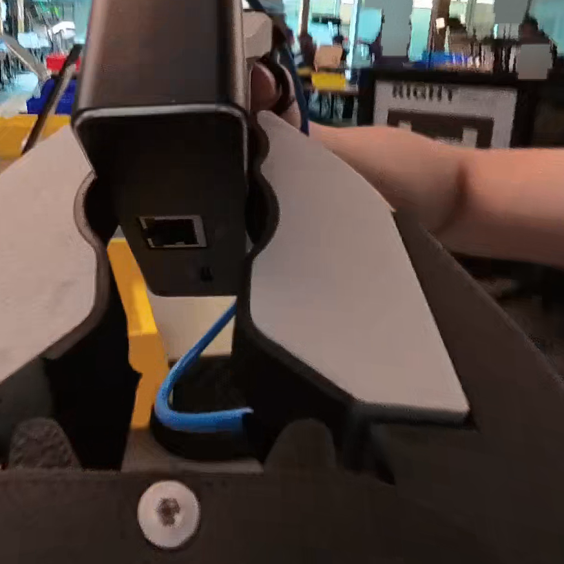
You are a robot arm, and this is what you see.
Tell me: pixel 345,269 or pixel 490,285, which is nearer the camera?
pixel 345,269
How far are pixel 498,287 and pixel 206,431 from each other? A rough figure will do.
about 238 cm
From pixel 227,185, how far is pixel 490,285? A rough figure will do.
about 271 cm
